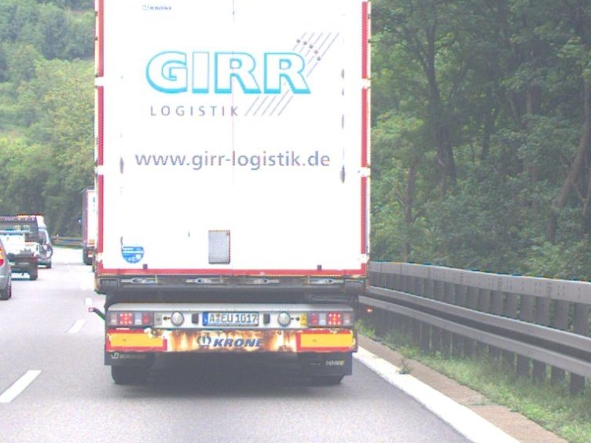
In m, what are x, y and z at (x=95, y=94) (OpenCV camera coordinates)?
(-1.79, -1.13, 24.21)

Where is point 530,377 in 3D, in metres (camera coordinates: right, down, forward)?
(2.49, 1.64, 28.47)

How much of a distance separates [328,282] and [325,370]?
2026 millimetres

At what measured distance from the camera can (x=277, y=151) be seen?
79.5 feet

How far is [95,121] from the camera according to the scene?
79.7ft

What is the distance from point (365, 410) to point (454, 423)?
1.87m

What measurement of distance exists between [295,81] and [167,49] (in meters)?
1.19

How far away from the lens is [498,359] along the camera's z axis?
104 feet

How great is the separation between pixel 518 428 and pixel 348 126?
3.64 metres

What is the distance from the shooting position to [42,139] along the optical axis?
2413 cm

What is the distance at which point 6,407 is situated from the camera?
81.9 feet

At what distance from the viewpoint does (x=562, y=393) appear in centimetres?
2637

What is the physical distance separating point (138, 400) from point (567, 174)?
30180 millimetres

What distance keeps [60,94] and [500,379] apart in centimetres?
652

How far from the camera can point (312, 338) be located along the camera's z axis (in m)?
24.5

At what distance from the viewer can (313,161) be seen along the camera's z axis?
955 inches

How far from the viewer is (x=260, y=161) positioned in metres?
24.2

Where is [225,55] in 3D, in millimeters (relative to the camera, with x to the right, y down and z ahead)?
(-629, -1485, 24224)
